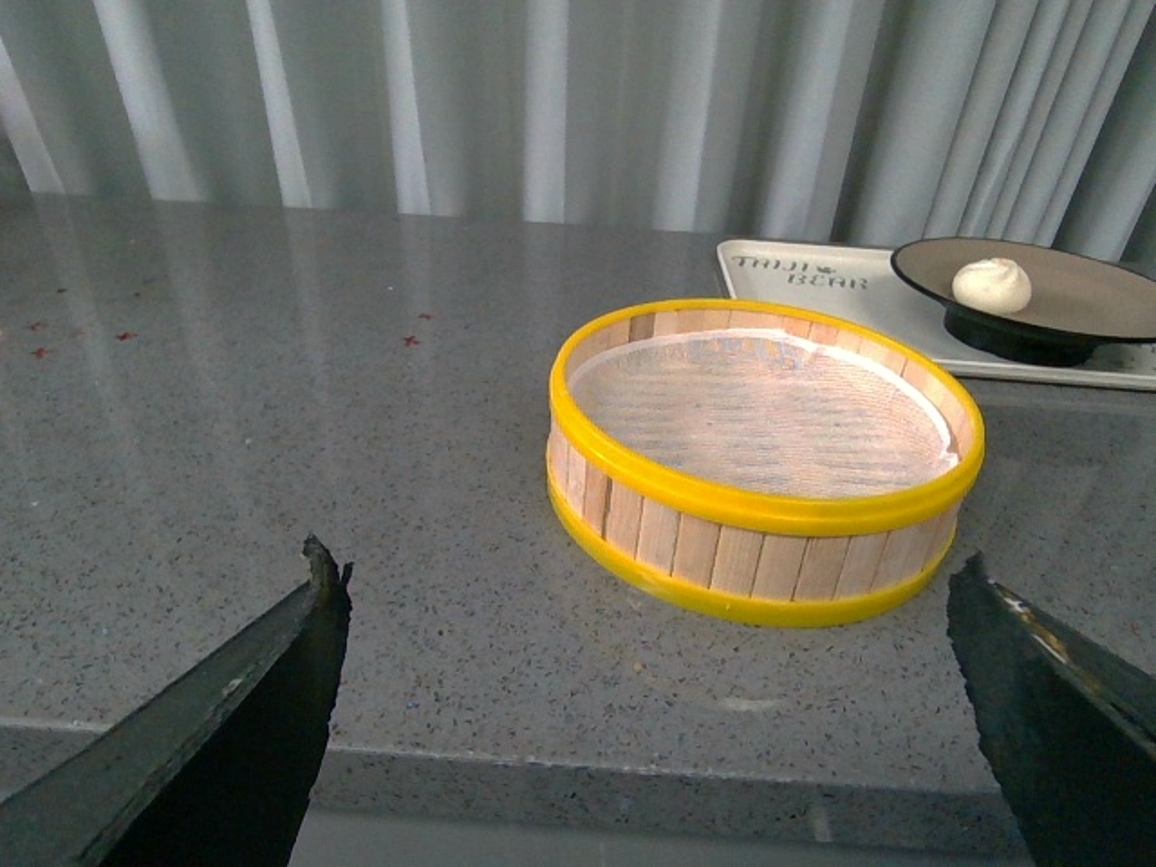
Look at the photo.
<question>What is the position of the cream-white bun expressed in the camera frame? Axes: x right, y down, z forward. Answer in cm.</question>
<answer>(31.3, -12.2, 54.4)</answer>
